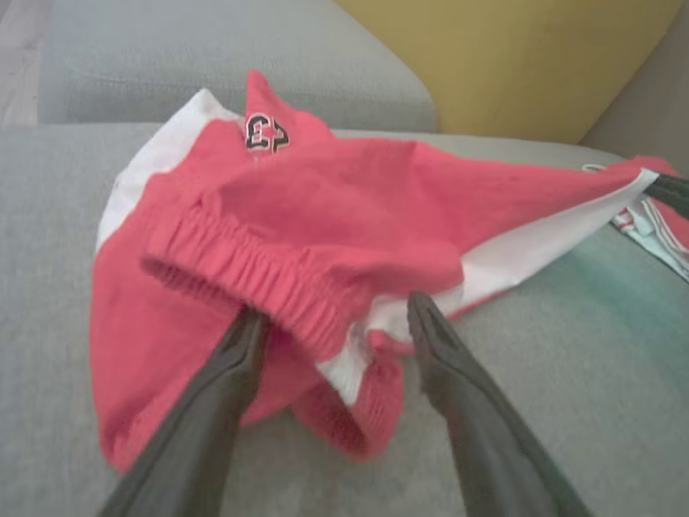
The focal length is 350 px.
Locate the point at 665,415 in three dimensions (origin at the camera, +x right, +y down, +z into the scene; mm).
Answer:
(185, 90, 193)

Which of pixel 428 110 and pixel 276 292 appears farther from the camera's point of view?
pixel 428 110

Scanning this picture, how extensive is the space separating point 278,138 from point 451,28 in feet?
1.801

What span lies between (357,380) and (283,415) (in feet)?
0.160

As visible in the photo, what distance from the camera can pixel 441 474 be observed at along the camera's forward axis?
0.450 feet

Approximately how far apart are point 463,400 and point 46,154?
10.55 inches

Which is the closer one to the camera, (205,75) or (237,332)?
(237,332)

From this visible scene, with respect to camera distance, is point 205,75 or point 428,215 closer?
point 428,215

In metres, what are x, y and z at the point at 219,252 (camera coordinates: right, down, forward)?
(-0.032, -0.002, 0.090)

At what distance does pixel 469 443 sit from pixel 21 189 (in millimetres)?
243

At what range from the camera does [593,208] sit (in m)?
0.207

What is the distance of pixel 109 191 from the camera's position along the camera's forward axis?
197 millimetres

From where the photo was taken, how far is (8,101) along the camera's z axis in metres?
0.804

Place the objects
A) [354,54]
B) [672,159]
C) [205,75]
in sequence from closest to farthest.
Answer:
[205,75] → [354,54] → [672,159]

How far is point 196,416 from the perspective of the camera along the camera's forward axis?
65 millimetres

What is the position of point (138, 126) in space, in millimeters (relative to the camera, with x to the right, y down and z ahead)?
(-154, -99, 260)

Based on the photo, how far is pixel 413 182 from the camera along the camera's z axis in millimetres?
208

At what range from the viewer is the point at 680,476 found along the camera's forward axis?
170mm

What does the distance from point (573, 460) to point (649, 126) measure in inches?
29.40

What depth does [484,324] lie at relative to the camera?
196 mm

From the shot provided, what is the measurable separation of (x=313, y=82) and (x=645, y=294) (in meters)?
0.435

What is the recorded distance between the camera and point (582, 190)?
0.659 ft

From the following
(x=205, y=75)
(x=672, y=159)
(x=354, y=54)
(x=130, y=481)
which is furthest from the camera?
(x=672, y=159)
